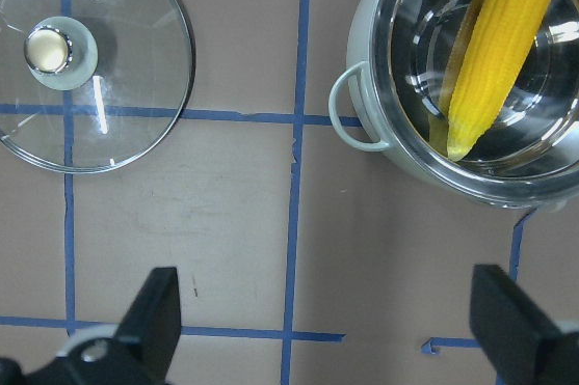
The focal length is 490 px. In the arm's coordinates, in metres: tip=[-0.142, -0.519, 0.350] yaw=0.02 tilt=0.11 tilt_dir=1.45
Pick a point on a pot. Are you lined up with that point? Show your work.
Pot: pixel (545, 153)
Going straight down, the gripper lands at: (303, 164)
Offset right in the picture ≈ 0.213 m
Offset up in the picture ≈ 0.016 m
Picture right, in the arm's axes = (cos(yaw), sin(yaw)) = (cos(0.02), sin(0.02)) = (1.000, 0.020)
Picture up, in the arm's axes = (-sin(yaw), cos(yaw)) = (-0.020, 1.000)
Move = offset right × picture right + offset up × picture up = 0.213 × (1.000, 0.020) + 0.016 × (-0.020, 1.000) = (0.213, 0.020) m
New position = tip + move = (-0.142, -0.519) + (0.213, 0.020) = (0.071, -0.499) m
Distance to move = √(0.213² + 0.020²) = 0.214 m
Lined up (within 0.02 m)? 0.214 ≥ 0.02, so no
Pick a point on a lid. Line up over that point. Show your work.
Lid: pixel (78, 54)
Going straight down, the gripper lands at: (303, 164)
Offset right in the picture ≈ -0.209 m
Offset up in the picture ≈ 0.111 m
Picture right, in the arm's axes = (cos(yaw), sin(yaw)) = (cos(0.02), sin(0.02)) = (1.000, 0.020)
Picture up, in the arm's axes = (-sin(yaw), cos(yaw)) = (-0.020, 1.000)
Move = offset right × picture right + offset up × picture up = -0.209 × (1.000, 0.020) + 0.111 × (-0.020, 1.000) = (-0.211, 0.107) m
New position = tip + move = (-0.142, -0.519) + (-0.211, 0.107) = (-0.353, -0.412) m
Distance to move = √((-0.211)² + 0.107²) = 0.237 m
Lined up to begin with (within 0.02 m)? 0.237 ≥ 0.02, so no
